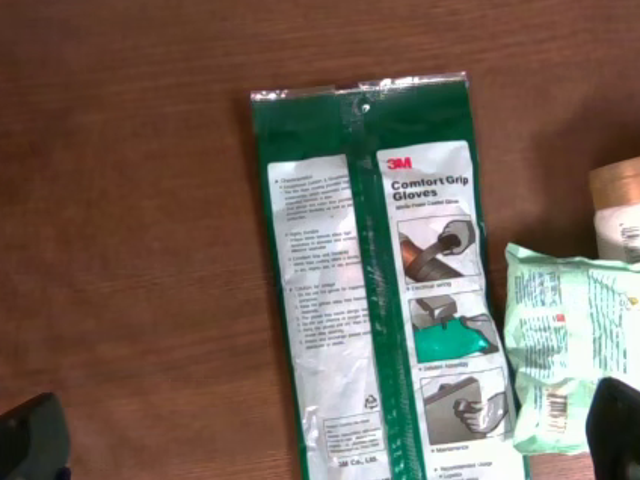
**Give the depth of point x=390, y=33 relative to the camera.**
13.3 inches

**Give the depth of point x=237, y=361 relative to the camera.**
12.1 inches

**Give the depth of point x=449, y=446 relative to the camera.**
11.3 inches

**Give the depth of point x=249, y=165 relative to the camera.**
12.8 inches

